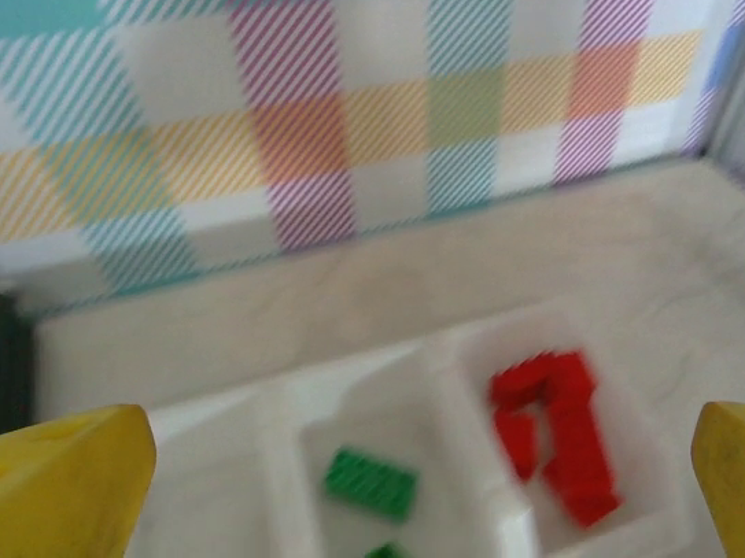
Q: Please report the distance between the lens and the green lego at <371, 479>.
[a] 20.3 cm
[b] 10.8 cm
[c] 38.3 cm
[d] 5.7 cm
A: c
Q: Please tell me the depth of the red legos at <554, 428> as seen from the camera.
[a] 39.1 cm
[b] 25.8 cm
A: a
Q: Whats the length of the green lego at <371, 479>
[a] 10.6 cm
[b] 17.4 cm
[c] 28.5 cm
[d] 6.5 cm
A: d
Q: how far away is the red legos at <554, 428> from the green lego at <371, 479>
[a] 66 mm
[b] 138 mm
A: b
